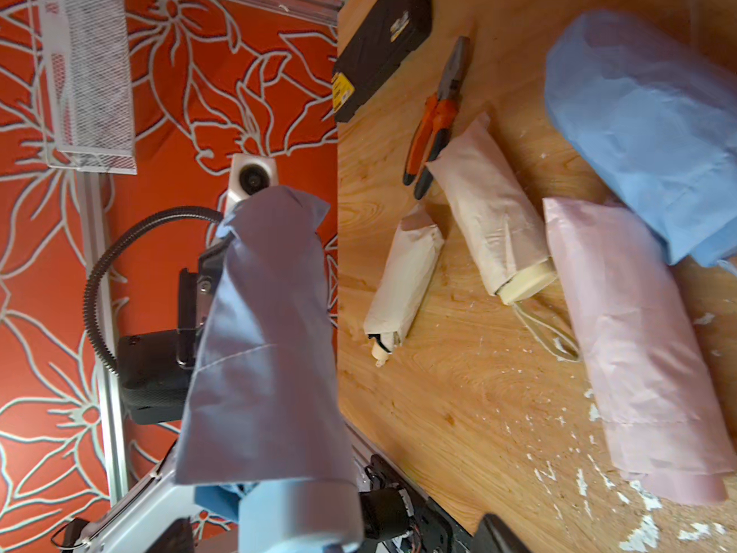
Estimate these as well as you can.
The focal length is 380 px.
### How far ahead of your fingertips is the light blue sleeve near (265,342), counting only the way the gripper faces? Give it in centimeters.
Something like 6.0 cm.

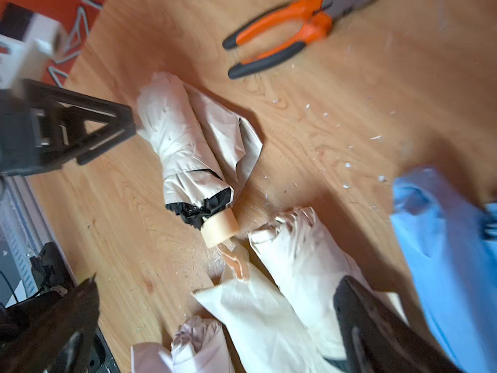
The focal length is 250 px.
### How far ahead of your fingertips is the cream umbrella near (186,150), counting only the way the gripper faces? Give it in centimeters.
Something like 16.0 cm.

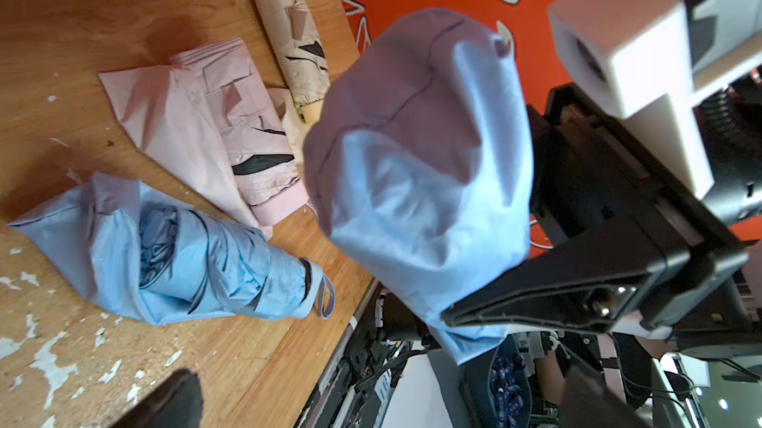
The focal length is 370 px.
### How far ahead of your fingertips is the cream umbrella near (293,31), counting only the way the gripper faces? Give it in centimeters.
Something like 37.1 cm.

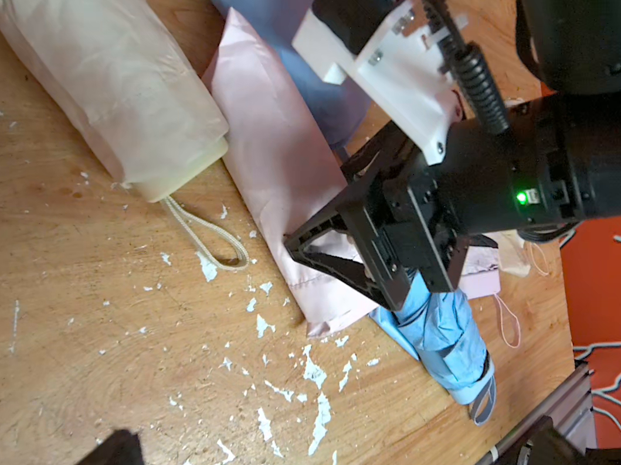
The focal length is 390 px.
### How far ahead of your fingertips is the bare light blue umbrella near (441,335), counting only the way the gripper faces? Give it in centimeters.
Something like 18.5 cm.

